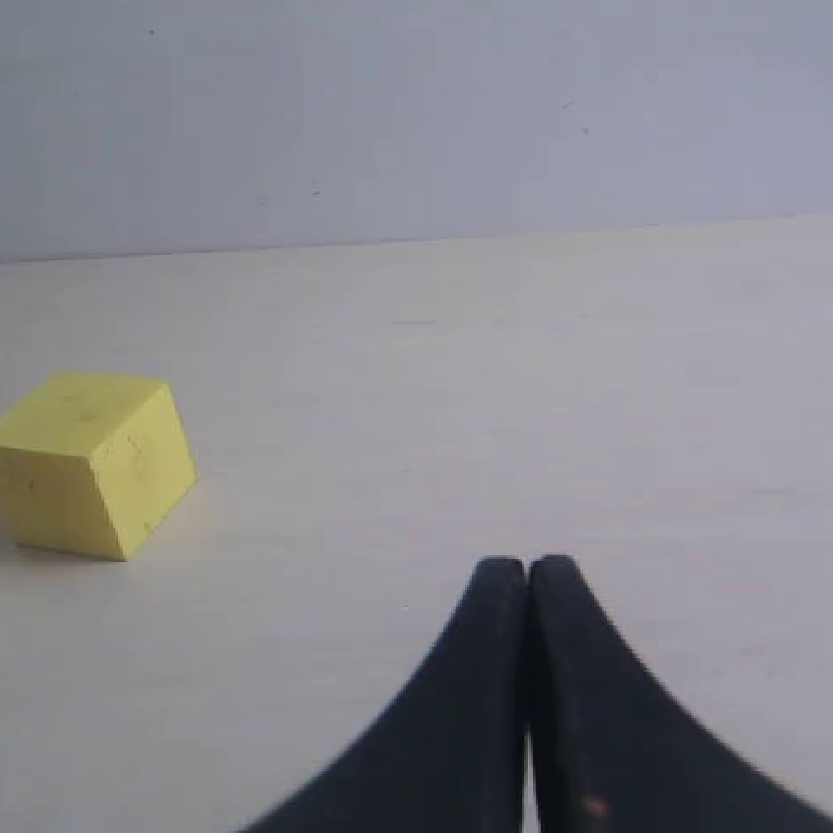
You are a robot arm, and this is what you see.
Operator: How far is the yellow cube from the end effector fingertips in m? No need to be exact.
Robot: 0.30m.
